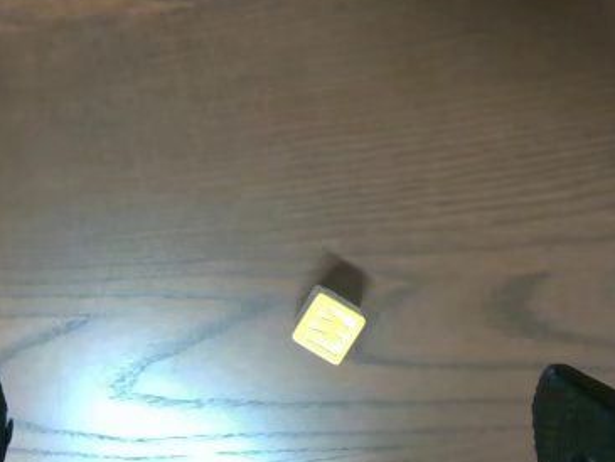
Guess how far the block near (x=329, y=327) is from the lens. I need it in m. Roughly is fine. Answer in a sentence.
Seen from the camera, the block near (x=329, y=327) lies at a depth of 0.30 m.

how far sideways is the block near (x=329, y=327) from the tool tip
I need it in m. Roughly is fine. Answer in a sentence.
Measured sideways from the fingers, the position of the block near (x=329, y=327) is 0.03 m to the right.

